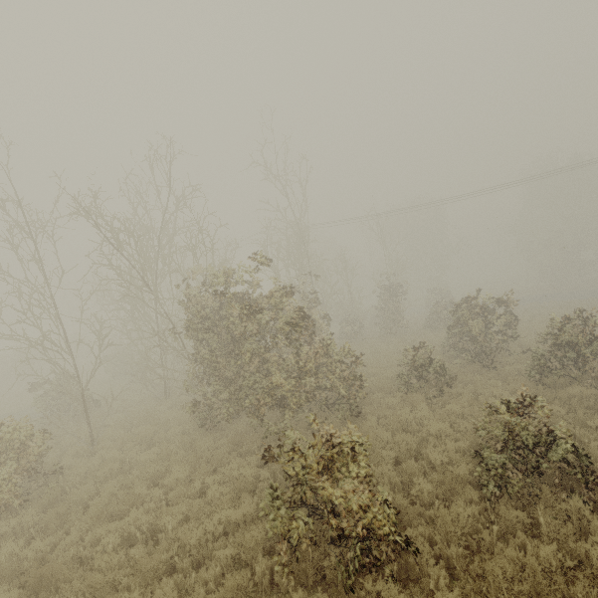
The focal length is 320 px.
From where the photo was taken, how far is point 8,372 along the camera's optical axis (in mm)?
32654

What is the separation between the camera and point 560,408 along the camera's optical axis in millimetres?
9545

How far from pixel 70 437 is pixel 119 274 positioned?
24.0 ft

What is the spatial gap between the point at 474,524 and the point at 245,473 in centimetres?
539

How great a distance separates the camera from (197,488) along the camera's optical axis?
8.60 m

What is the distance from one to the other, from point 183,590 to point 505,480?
659cm

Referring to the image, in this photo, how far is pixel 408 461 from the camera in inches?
320

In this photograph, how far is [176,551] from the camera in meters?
6.26

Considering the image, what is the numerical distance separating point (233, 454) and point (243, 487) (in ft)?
7.57

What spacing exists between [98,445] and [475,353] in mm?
16701

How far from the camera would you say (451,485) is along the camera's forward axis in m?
6.93

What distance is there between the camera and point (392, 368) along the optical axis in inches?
675

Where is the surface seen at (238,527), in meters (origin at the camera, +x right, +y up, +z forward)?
(-1.32, -5.02, 7.02)

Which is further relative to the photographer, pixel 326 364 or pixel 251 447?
pixel 326 364

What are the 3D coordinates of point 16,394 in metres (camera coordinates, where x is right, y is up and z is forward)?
(-21.38, -7.27, 24.43)

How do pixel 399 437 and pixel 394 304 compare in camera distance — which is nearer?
pixel 399 437

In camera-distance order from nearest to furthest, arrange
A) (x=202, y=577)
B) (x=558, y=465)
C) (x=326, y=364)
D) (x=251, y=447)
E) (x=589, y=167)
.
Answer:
(x=202, y=577), (x=558, y=465), (x=251, y=447), (x=326, y=364), (x=589, y=167)

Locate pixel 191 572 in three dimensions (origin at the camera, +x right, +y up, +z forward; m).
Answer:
(-2.06, -5.28, 6.20)

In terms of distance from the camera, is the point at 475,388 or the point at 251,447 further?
the point at 475,388

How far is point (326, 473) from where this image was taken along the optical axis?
5859 mm

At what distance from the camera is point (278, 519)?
210 inches

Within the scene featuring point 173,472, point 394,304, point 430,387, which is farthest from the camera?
point 394,304
